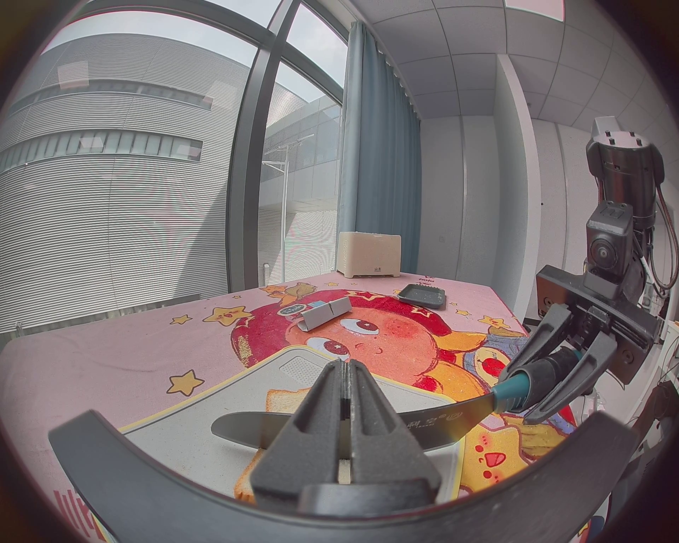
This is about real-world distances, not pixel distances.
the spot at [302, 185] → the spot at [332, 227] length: 37.9 cm.
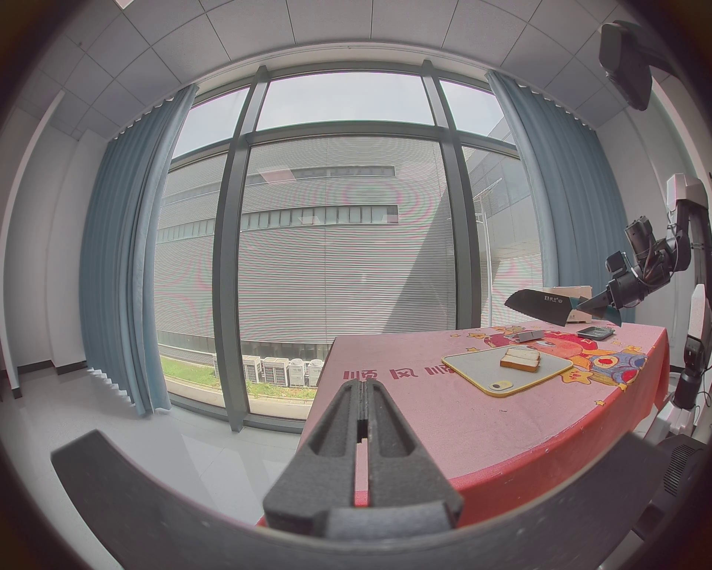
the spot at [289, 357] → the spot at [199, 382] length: 80.3 cm.
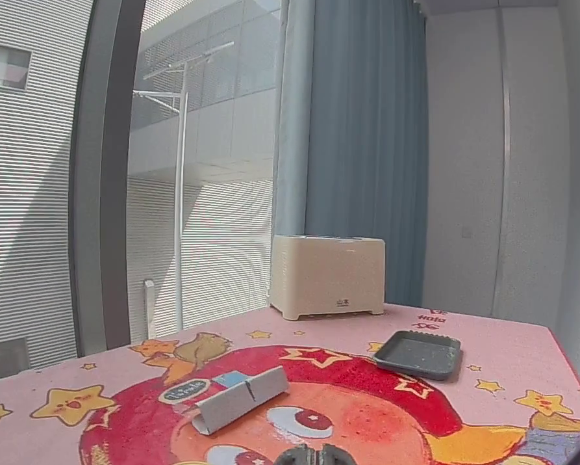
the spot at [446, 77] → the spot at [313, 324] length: 275.1 cm.
